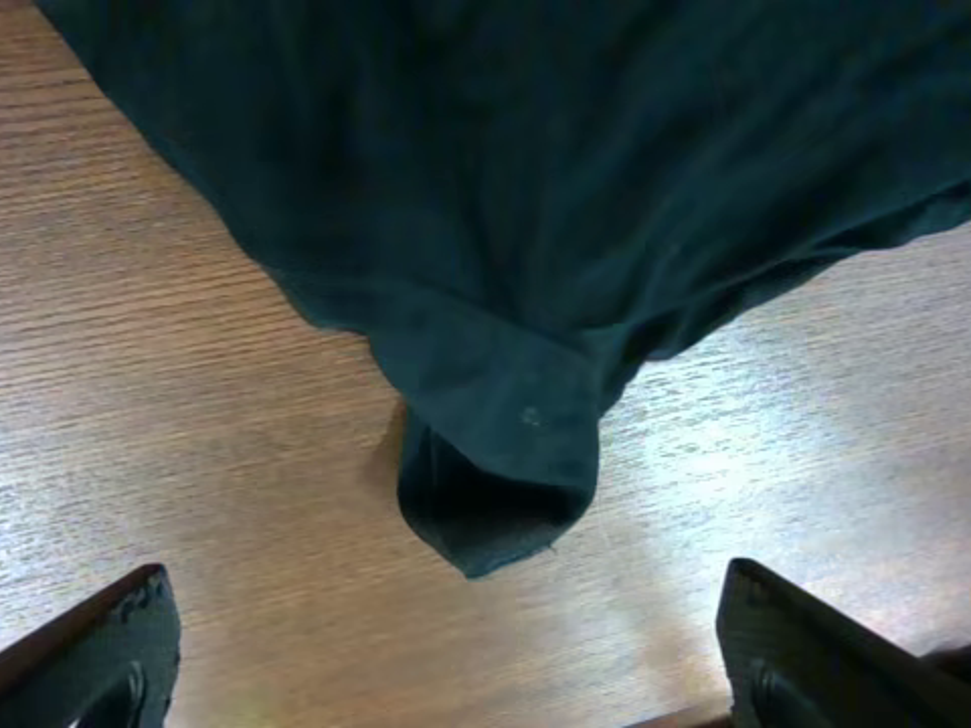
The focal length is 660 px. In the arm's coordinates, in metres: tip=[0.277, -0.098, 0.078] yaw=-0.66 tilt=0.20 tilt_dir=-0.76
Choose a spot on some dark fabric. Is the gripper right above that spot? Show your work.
Dark fabric: at (524, 180)
Where the gripper would land: (383, 344)
Gap right in the picture ~ 0.036 m
Gap up in the picture ~ 0.040 m
Picture right, in the arm's axes = (cos(yaw), sin(yaw)) = (cos(-0.66), sin(-0.66)) = (0.790, -0.613)
Picture up, in the arm's axes = (-sin(yaw), cos(yaw)) = (0.613, 0.790)
Move = gap right * picture right + gap up * picture up = 0.036 * (0.790, -0.613) + 0.040 * (0.613, 0.790) = (0.053, 0.010) m
New position = tip + move = (0.277, -0.098) + (0.053, 0.010) = (0.330, -0.088) m
Length of the move = sqrt(0.053**2 + 0.010**2) = 0.054 m
Lined up (within 0.02 m)? 0.054 >= 0.02, so no
